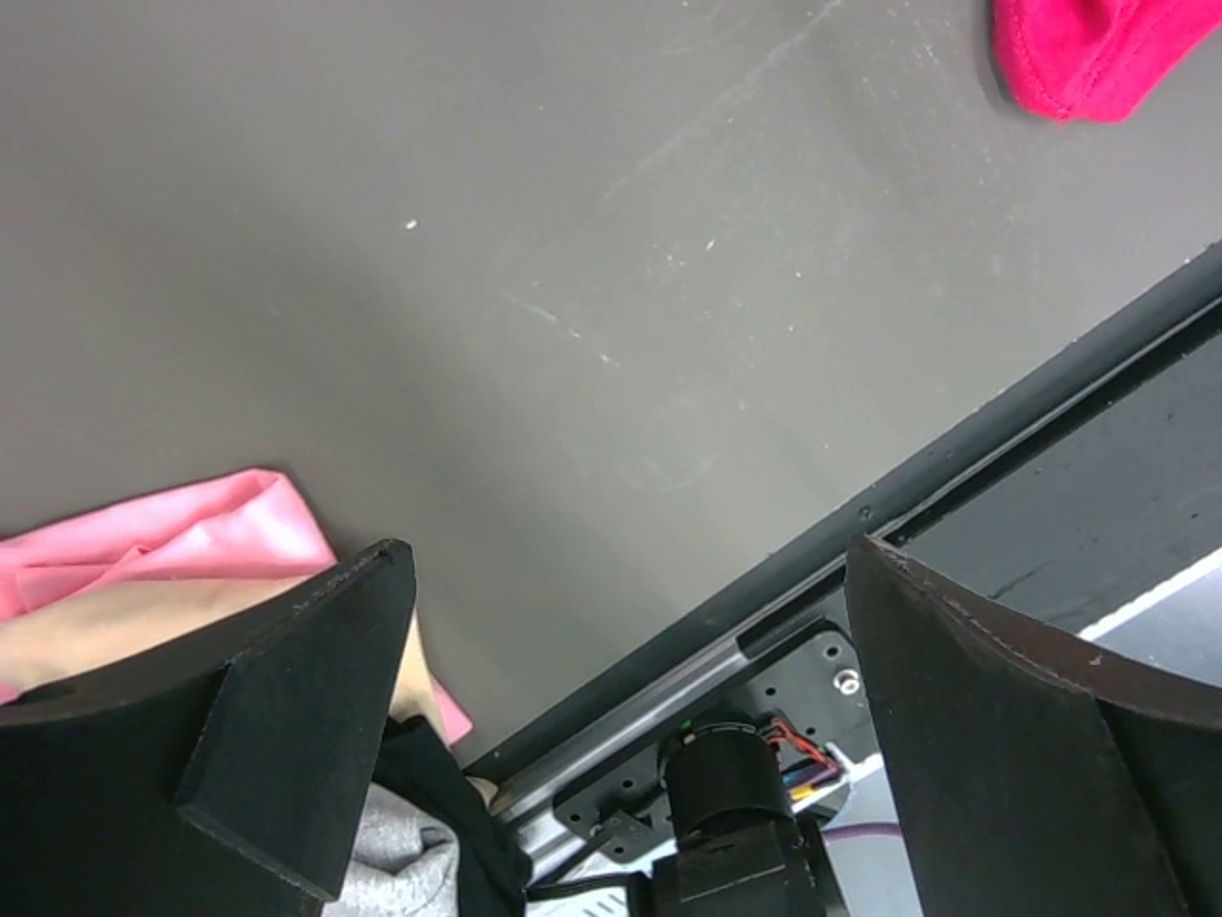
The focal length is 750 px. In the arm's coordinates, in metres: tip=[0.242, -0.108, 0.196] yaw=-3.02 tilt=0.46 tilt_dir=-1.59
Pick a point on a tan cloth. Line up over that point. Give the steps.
Tan cloth: pixel (104, 625)
Spot straight below the gripper: (600, 331)
Offset right in the picture ≈ -0.209 m
Offset up in the picture ≈ -0.103 m
Picture right, in the arm's axes = (cos(yaw), sin(yaw)) = (cos(-3.02), sin(-3.02)) = (-0.993, -0.121)
Picture up, in the arm's axes = (-sin(yaw), cos(yaw)) = (0.121, -0.993)
Move = offset right × picture right + offset up × picture up = -0.209 × (-0.993, -0.121) + (-0.103) × (0.121, -0.993) = (0.195, 0.128) m
New position = tip + move = (0.242, -0.108) + (0.195, 0.128) = (0.437, 0.020) m
Length of the move = √(0.195² + 0.128²) = 0.233 m
Lined up before the move (within 0.02 m)? 0.233 ≥ 0.02, so no
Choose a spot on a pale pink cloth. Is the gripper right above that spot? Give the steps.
Pale pink cloth: pixel (239, 526)
Spot straight below the gripper: (600, 331)
Offset right in the picture ≈ -0.158 m
Offset up in the picture ≈ -0.073 m
Picture right, in the arm's axes = (cos(yaw), sin(yaw)) = (cos(-3.02), sin(-3.02)) = (-0.993, -0.121)
Picture up, in the arm's axes = (-sin(yaw), cos(yaw)) = (0.121, -0.993)
Move = offset right × picture right + offset up × picture up = -0.158 × (-0.993, -0.121) + (-0.073) × (0.121, -0.993) = (0.148, 0.092) m
New position = tip + move = (0.242, -0.108) + (0.148, 0.092) = (0.390, -0.016) m
Length of the move = √(0.148² + 0.092²) = 0.174 m
Lined up (within 0.02 m)? 0.174 ≥ 0.02, so no
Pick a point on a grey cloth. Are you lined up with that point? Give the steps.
Grey cloth: pixel (405, 854)
Spot straight below the gripper: (600, 331)
Offset right in the picture ≈ -0.085 m
Offset up in the picture ≈ -0.183 m
Picture right, in the arm's axes = (cos(yaw), sin(yaw)) = (cos(-3.02), sin(-3.02)) = (-0.993, -0.121)
Picture up, in the arm's axes = (-sin(yaw), cos(yaw)) = (0.121, -0.993)
Move = offset right × picture right + offset up × picture up = -0.085 × (-0.993, -0.121) + (-0.183) × (0.121, -0.993) = (0.062, 0.192) m
New position = tip + move = (0.242, -0.108) + (0.062, 0.192) = (0.304, 0.084) m
Length of the move = √(0.062² + 0.192²) = 0.202 m
Lined up (within 0.02 m)? 0.202 ≥ 0.02, so no
